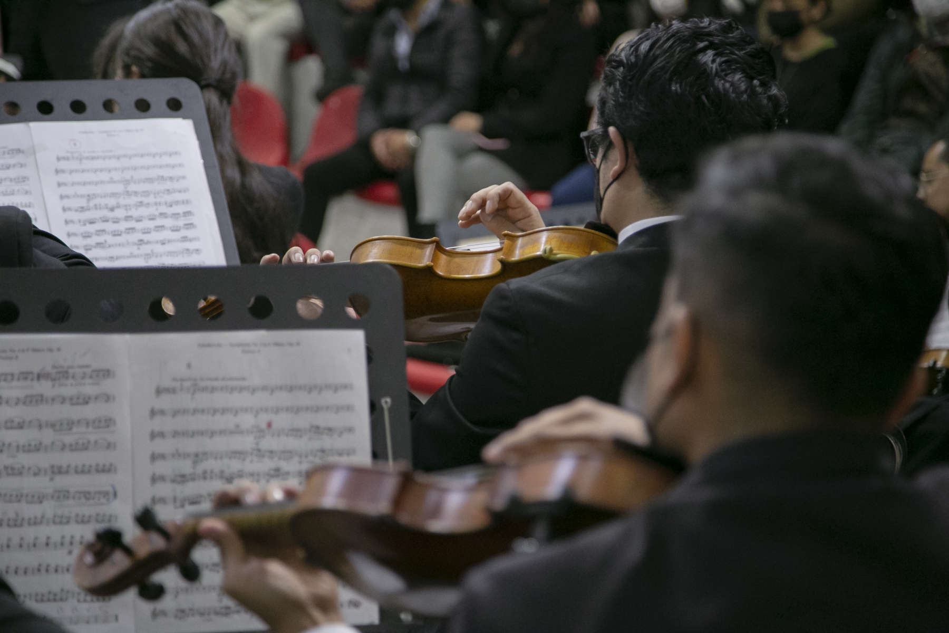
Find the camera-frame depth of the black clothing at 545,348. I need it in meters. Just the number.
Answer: 1.75
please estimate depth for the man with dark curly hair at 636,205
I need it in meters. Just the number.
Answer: 1.89
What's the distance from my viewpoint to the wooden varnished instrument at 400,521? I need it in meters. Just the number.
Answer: 1.35
